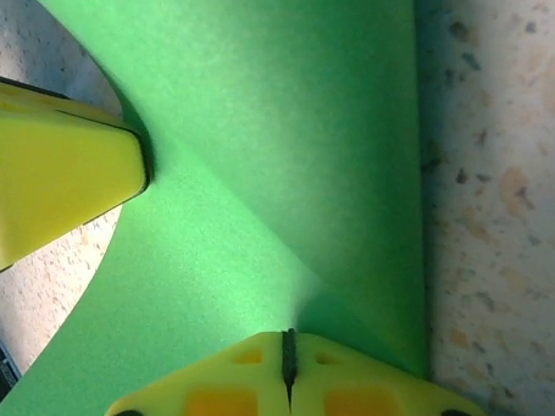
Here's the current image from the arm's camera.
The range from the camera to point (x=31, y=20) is 0.162m.
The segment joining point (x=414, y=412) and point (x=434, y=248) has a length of 0.022m.
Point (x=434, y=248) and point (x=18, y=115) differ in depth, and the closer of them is point (x=434, y=248).
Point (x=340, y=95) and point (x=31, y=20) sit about 0.147m from each other.
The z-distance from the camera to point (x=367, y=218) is 0.067m.
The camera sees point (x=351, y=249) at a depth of 0.071m.
